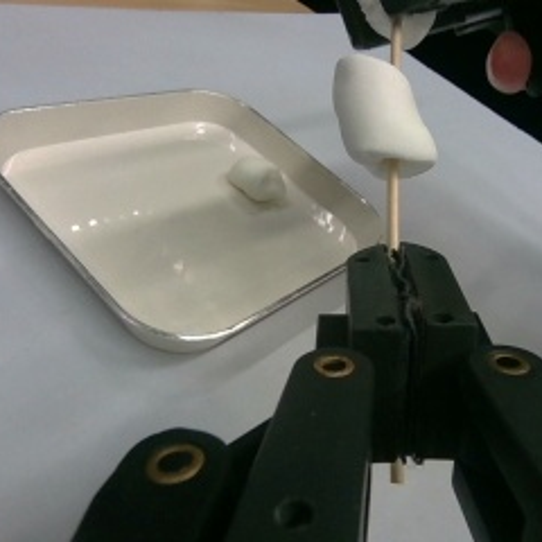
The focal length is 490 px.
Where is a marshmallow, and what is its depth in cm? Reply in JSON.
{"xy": [382, 129], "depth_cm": 13.2}
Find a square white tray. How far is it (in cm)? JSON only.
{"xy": [195, 256], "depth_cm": 22.3}
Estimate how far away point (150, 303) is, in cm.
19.7
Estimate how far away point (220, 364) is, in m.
0.19
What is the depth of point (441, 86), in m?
0.52
